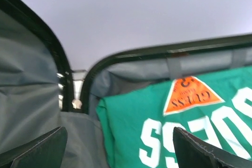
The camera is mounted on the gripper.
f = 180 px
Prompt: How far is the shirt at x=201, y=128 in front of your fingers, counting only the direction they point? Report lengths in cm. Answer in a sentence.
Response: It's 8.0 centimetres.

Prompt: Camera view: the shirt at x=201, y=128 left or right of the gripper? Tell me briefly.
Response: right

